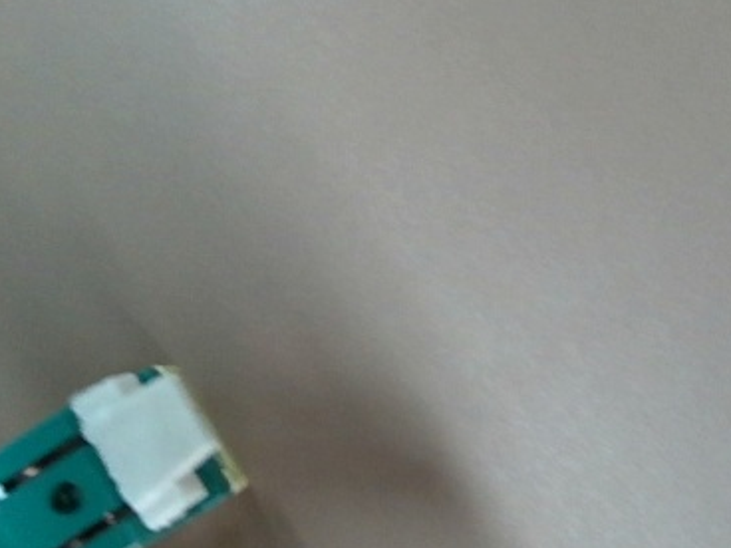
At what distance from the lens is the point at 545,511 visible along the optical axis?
0.234 meters

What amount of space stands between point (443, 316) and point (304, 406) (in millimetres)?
52

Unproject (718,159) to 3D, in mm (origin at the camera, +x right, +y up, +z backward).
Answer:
(113, 37, -245)

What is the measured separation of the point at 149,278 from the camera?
24.8 centimetres

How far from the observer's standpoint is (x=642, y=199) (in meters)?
0.244

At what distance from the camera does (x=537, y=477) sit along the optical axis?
0.235 meters

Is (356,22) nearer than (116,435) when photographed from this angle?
No

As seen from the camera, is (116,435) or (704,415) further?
(704,415)

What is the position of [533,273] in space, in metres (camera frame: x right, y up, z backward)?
(0.053, 0.000, -0.243)

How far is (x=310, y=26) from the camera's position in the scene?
0.841ft

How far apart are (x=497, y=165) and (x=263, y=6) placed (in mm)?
92

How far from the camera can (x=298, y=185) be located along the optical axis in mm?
250

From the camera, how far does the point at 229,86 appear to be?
10.04 inches

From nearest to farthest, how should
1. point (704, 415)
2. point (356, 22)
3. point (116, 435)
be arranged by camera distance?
point (116, 435), point (704, 415), point (356, 22)

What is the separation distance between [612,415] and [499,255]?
6.2 cm

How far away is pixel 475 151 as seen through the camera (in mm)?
249

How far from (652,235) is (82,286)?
18.2cm

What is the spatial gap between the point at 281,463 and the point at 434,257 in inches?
3.19

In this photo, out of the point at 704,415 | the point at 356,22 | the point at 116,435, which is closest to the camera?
the point at 116,435

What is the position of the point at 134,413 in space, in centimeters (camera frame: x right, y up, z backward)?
(-5.7, -3.5, -19.1)

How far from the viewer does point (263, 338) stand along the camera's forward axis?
244 millimetres

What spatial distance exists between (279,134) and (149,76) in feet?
0.151
